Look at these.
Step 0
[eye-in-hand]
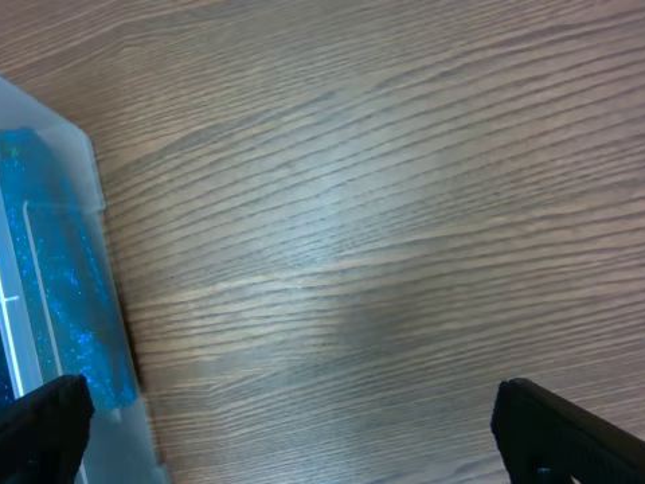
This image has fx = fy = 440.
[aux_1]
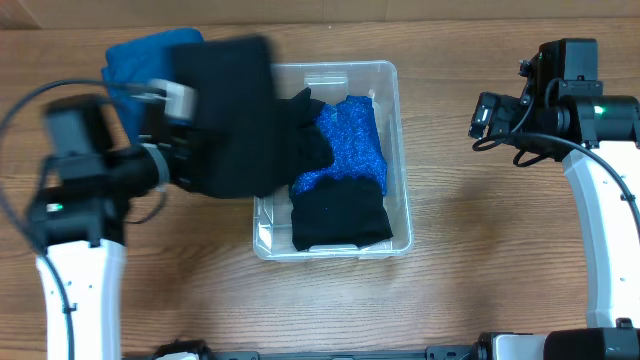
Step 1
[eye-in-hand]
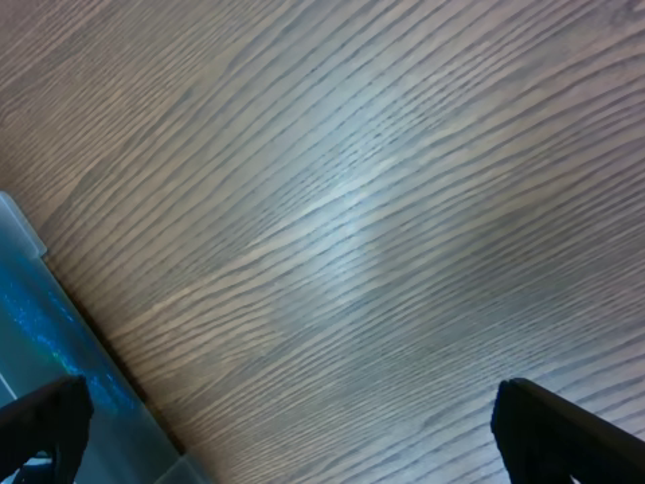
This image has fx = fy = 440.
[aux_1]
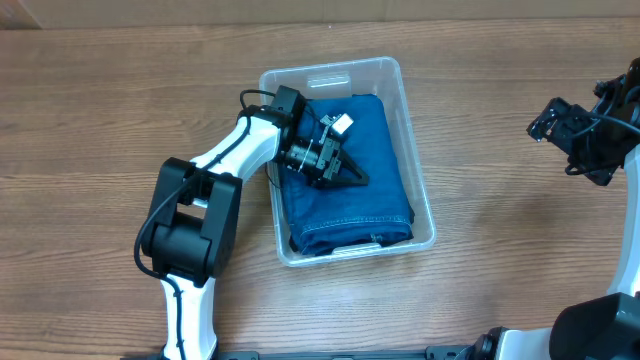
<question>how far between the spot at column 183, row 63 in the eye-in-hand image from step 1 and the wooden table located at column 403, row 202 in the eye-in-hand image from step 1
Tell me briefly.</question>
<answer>It comes to 18 cm.</answer>
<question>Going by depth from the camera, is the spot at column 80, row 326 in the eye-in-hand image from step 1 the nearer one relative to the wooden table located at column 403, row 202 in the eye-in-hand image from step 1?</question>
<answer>no</answer>
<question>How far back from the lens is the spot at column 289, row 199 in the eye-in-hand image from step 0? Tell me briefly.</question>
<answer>Approximately 33 cm.</answer>
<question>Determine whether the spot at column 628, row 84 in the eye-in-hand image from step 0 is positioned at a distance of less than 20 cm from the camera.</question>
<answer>no</answer>
